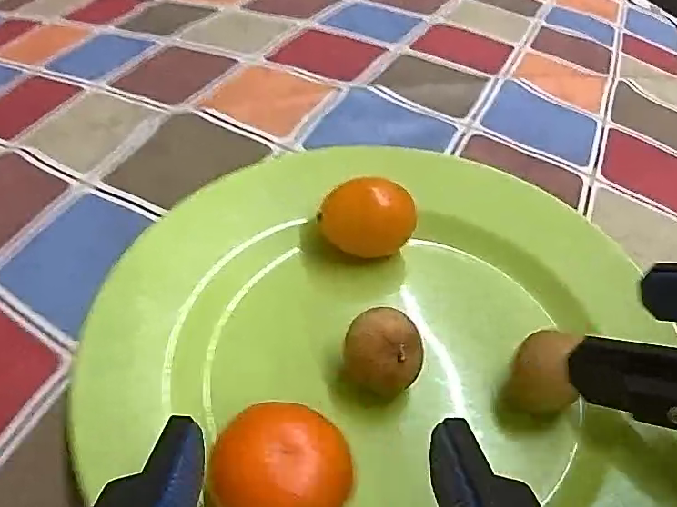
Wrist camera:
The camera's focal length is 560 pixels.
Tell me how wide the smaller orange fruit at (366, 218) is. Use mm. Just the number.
39
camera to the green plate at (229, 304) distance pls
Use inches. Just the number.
8.1
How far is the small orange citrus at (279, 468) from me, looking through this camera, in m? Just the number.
0.136
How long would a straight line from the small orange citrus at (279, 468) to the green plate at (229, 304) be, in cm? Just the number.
8.3
